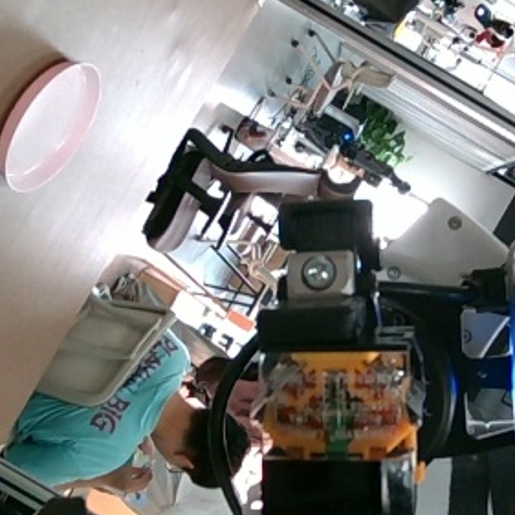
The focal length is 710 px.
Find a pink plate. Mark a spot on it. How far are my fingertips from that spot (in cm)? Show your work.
Where the fingertips would meet: at (306, 503), depth: about 16.4 cm
Pink plate: at (48, 121), depth: about 90.5 cm
Forward = object depth - fingertip depth = 90.5 - 16.4 = 74.1 cm
Right of the fingertips: about -37.6 cm
Down from the fingertips: about -20.7 cm
Straight-line distance = sqrt(forward^2 + right^2 + down^2) = sqrt(74.1^2 + (-37.6)^2 + (-20.7)^2) = 85.6 cm
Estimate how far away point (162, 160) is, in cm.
152.0
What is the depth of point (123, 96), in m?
1.127
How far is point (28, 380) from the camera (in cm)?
146.9
